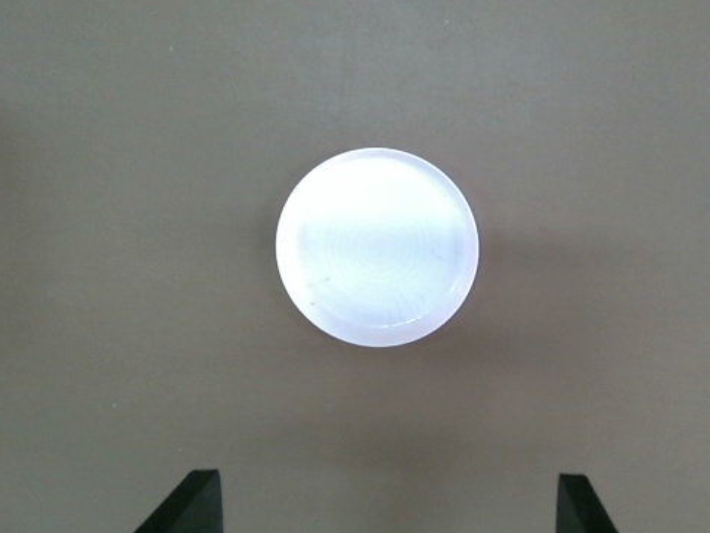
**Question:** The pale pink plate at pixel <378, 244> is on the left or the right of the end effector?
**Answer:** left

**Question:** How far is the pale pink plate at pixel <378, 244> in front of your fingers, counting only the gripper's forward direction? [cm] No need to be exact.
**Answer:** 38 centimeters

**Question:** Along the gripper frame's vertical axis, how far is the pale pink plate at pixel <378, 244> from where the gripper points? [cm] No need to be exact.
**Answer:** 5 centimeters up

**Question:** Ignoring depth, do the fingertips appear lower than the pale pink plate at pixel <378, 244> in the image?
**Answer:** yes

